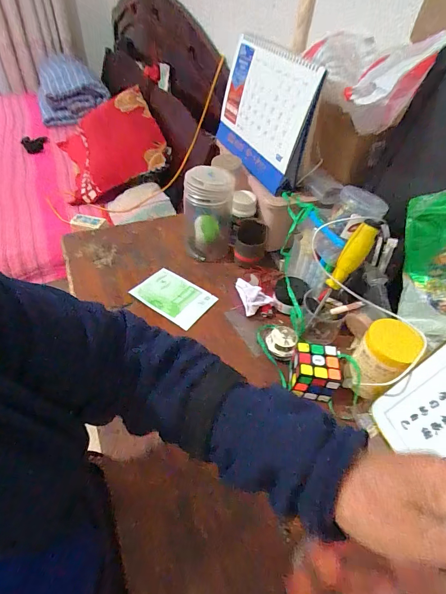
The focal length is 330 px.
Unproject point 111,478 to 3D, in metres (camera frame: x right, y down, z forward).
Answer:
(-0.126, 0.206, 0.375)

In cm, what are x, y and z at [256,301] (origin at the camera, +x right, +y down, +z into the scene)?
(5.7, 0.7, 55.5)

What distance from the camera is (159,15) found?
5.082 feet

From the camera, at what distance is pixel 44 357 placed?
0.784 feet

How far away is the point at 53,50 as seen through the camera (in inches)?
81.63

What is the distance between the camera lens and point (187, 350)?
10.64 inches

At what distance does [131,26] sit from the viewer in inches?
72.85

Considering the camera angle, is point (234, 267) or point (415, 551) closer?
point (415, 551)

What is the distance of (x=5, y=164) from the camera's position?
1.748 meters

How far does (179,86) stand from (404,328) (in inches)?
63.66

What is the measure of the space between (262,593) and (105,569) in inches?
5.98

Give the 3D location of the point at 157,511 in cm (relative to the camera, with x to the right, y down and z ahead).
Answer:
(-7.2, 23.5, 36.4)

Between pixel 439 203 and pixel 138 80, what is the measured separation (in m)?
1.976

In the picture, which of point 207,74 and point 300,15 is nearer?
point 300,15

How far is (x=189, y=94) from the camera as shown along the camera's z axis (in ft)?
5.029

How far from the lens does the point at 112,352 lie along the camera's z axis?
0.249m

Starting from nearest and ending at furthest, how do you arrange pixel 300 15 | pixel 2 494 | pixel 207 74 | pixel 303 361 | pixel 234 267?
pixel 2 494 < pixel 303 361 < pixel 234 267 < pixel 300 15 < pixel 207 74

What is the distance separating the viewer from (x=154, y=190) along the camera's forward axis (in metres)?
1.357

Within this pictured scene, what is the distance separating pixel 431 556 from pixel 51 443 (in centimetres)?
24.7

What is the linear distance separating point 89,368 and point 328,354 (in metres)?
0.316

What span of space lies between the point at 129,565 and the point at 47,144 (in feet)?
6.866

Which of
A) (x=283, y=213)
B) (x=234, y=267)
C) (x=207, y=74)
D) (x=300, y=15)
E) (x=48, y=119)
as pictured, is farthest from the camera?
(x=48, y=119)

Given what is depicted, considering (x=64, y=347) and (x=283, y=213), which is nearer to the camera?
(x=64, y=347)
